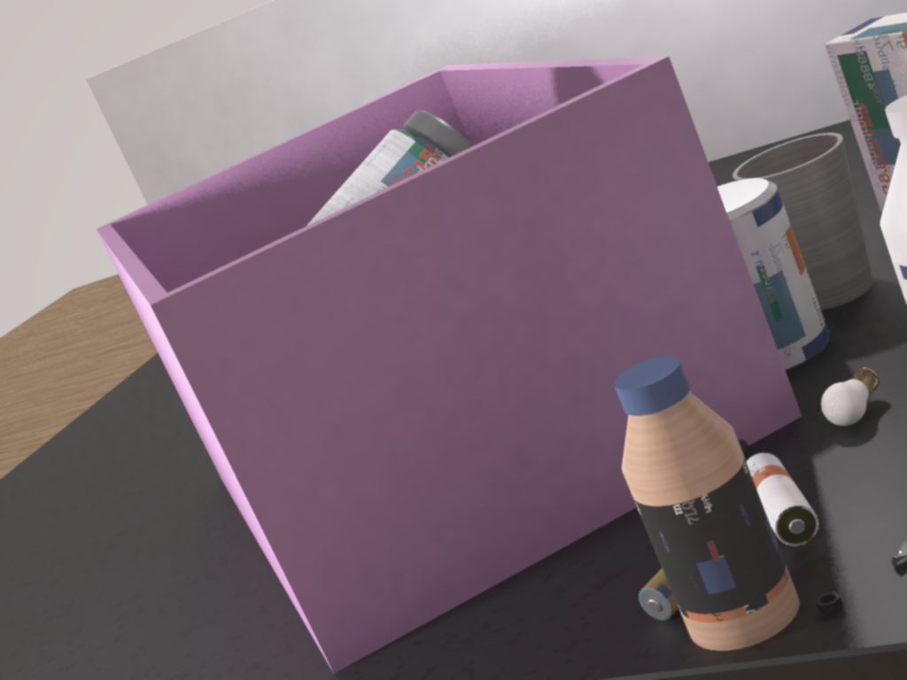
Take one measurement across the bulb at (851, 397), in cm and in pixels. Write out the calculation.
Real span ≈ 2.0 cm
Endpoints: (843, 382), (862, 415)
Span in the image = sqrt((862 - 843)^2 + (415 - 382)^2) = 38 px
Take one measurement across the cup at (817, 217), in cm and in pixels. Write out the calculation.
Real span ≈ 11.7 cm
Endpoints: (781, 144), (857, 296)
Span in the image = sqrt((857 - 781)^2 + (296 - 144)^2) = 170 px
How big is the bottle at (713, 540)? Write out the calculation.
Real span ≈ 13.2 cm
Endpoints: (642, 362), (755, 643)
Span in the image = sqrt((755 - 642)^2 + (643 - 362)^2) = 303 px
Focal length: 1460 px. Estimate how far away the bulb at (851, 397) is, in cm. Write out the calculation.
Depth = focal length * real span / span in the image = 1460 * 2.0 / 38 = 76.8 cm
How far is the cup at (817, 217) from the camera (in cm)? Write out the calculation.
Depth = focal length * real span / span in the image = 1460 * 11.7 / 170 = 100.5 cm
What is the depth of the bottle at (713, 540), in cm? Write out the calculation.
Depth = focal length * real span / span in the image = 1460 * 13.2 / 303 = 63.6 cm
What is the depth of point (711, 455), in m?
0.617
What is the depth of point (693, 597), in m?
0.640
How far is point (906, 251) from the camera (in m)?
0.681
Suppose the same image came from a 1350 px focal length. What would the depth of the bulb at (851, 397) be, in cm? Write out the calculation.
Depth = focal length * real span / span in the image = 1350 * 2.0 / 38 = 71.1 cm
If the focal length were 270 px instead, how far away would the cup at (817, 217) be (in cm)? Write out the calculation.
Depth = focal length * real span / span in the image = 270 * 11.7 / 170 = 18.6 cm
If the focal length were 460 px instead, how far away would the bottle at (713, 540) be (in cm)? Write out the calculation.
Depth = focal length * real span / span in the image = 460 * 13.2 / 303 = 20.0 cm
